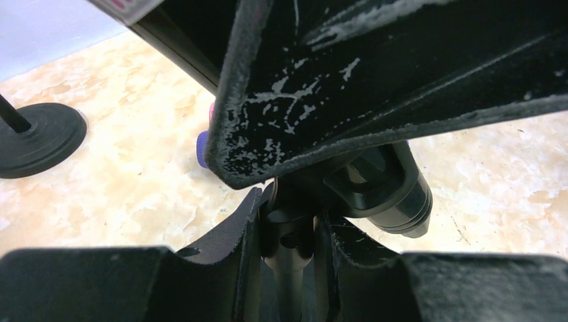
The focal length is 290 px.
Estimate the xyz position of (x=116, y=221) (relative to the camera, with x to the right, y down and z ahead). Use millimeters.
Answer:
(-172, 61, 287)

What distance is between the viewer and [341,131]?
0.188 feet

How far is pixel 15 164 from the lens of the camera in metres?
0.312

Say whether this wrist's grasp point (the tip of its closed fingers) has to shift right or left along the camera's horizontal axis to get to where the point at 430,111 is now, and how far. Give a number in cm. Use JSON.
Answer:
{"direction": "right", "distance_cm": 2.6}

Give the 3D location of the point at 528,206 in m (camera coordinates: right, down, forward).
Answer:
(0.255, 0.049, 0.304)

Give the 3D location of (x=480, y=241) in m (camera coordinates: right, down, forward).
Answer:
(0.187, 0.079, 0.279)

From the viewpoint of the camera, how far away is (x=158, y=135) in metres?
0.361

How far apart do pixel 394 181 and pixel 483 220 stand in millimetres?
254

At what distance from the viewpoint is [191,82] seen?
0.429 meters

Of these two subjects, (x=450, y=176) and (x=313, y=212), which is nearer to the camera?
(x=313, y=212)

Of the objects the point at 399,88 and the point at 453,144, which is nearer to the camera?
the point at 399,88

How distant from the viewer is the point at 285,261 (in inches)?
4.87

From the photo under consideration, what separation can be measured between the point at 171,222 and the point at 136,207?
4.4 cm

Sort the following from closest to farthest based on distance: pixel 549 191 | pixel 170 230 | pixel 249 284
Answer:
1. pixel 249 284
2. pixel 170 230
3. pixel 549 191

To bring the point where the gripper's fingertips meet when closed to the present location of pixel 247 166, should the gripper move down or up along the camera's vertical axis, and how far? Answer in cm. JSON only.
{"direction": "up", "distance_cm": 1.8}

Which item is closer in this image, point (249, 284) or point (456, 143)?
point (249, 284)

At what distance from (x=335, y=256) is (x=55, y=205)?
0.337m

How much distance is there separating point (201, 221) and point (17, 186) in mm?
211

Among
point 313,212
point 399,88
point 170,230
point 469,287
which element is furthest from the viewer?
point 170,230

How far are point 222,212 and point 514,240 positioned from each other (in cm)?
28.9

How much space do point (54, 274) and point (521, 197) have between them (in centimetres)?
39.6

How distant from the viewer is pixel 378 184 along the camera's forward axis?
0.106 m

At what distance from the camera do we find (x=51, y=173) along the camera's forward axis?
12.67 inches

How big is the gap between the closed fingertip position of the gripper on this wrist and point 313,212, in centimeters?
3.4

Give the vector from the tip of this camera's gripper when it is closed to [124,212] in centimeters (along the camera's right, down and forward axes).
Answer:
(-16.8, 3.3, 14.4)

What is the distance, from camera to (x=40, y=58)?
47.5 centimetres

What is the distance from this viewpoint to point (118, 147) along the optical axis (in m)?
0.347
